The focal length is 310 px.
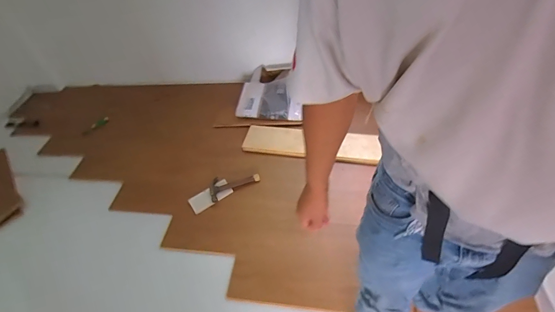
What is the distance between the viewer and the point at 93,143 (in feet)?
6.808

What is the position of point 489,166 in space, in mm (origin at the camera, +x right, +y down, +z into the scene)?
(196, 10, 289)

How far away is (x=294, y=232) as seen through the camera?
1.531 meters

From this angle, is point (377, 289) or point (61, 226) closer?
point (377, 289)

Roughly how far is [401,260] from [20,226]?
6.386 feet

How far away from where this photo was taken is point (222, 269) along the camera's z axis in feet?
4.731

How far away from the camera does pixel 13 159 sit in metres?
1.960

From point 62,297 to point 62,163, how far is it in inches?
32.16

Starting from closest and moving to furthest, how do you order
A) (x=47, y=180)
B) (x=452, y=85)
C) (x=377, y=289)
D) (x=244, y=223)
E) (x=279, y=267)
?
(x=452, y=85) → (x=377, y=289) → (x=279, y=267) → (x=244, y=223) → (x=47, y=180)

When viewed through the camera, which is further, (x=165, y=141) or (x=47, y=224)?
(x=165, y=141)

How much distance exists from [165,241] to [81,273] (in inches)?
20.26

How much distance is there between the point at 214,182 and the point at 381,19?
1.553 meters

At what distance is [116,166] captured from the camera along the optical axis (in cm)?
192.0

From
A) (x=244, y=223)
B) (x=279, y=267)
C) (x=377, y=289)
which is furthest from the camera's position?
(x=244, y=223)

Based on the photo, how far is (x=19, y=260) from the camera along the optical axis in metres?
1.596

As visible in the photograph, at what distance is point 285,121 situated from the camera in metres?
1.965

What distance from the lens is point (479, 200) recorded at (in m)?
0.339

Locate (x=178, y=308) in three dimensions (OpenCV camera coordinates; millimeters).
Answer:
(-454, 699, 1432)

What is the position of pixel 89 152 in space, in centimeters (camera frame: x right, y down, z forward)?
(-121.5, -2.6, 202.3)

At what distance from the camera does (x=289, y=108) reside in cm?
196.9

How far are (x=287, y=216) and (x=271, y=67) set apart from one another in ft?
3.616

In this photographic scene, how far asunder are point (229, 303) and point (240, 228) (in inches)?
13.85

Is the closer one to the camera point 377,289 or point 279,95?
point 377,289
